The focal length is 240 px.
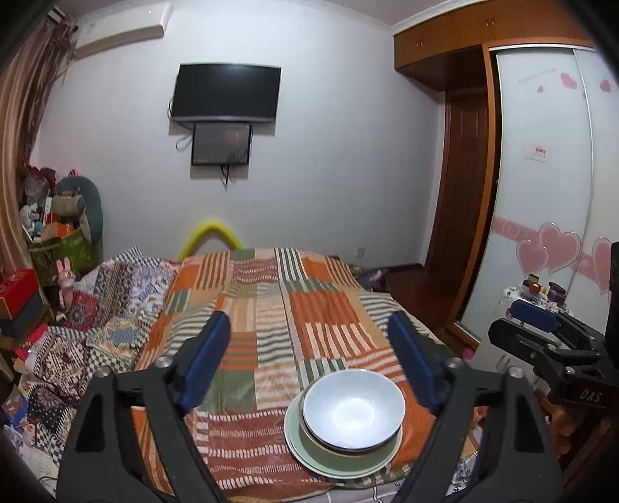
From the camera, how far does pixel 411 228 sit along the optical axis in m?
2.307

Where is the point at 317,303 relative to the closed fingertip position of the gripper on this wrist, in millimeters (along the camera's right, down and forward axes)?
(20, 108, 498)

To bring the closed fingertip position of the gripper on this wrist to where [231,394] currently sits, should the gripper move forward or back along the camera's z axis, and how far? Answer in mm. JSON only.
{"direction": "forward", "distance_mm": 227}

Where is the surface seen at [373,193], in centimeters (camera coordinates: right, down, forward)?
(55.1, -49.9, 199.5)

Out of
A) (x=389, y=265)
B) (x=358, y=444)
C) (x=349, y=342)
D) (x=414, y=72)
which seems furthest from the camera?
(x=389, y=265)

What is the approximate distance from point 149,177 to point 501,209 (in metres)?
2.272

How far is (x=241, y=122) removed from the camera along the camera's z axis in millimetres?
1382

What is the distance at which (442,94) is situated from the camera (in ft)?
6.137

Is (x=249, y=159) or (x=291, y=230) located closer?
(x=249, y=159)

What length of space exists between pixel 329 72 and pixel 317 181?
92.7cm

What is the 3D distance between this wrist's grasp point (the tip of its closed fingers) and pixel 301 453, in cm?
28.2

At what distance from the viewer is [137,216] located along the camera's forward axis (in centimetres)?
136.6

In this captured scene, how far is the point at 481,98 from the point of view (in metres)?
1.432

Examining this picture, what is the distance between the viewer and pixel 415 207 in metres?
2.231

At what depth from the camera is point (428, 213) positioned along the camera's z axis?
2.313 m

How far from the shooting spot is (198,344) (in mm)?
91

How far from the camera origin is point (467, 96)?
1.584m

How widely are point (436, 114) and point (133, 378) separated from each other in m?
2.799

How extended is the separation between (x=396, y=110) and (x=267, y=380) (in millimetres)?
2247

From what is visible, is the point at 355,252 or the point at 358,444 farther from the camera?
the point at 355,252

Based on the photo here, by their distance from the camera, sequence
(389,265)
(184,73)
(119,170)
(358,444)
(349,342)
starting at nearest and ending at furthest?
1. (358,444)
2. (349,342)
3. (184,73)
4. (119,170)
5. (389,265)

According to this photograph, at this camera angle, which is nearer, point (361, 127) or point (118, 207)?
point (118, 207)

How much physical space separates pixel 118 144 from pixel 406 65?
2393mm

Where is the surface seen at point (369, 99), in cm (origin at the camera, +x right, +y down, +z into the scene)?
(49.8, -128.1, 168.3)

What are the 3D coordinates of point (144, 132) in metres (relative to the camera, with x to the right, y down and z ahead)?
(-1.145, -0.811, 1.199)

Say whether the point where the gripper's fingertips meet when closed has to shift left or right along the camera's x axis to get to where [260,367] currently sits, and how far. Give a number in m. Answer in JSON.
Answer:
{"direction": "left", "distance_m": 0.101}

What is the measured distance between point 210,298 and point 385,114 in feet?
6.491
